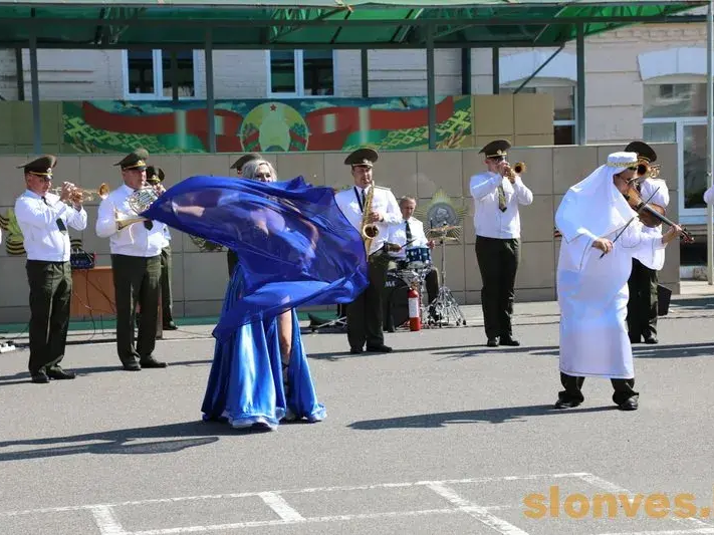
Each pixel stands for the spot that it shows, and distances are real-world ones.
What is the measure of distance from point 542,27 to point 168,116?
601cm

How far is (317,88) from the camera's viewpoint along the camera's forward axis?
25042 mm

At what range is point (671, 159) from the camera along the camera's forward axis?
1987 cm

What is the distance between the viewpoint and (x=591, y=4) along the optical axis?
1851 centimetres

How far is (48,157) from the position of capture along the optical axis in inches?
509

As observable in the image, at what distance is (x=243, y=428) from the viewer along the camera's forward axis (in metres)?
10.1

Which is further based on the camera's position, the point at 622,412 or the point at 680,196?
the point at 680,196

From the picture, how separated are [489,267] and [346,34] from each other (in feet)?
25.7

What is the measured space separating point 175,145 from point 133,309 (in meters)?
8.03

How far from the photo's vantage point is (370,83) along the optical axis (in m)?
25.0

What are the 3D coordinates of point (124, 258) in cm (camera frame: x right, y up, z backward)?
(-231, 9, -1380)

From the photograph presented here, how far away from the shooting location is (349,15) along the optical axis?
63.0ft

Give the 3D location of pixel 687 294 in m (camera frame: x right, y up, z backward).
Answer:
(4.78, -0.39, -20.10)

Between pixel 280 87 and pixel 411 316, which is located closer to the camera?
pixel 411 316

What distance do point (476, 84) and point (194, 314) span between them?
8.71 meters

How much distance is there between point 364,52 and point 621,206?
43.1ft

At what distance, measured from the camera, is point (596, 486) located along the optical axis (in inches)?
311

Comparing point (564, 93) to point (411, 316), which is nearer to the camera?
point (411, 316)

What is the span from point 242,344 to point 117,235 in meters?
4.15

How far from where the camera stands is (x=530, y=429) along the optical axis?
982 centimetres

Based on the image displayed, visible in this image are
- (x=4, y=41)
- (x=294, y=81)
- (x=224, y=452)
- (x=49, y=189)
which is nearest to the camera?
(x=224, y=452)

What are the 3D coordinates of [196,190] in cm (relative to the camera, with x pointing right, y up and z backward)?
(-117, 56, -1011)

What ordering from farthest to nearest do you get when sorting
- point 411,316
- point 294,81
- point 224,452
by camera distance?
point 294,81, point 411,316, point 224,452
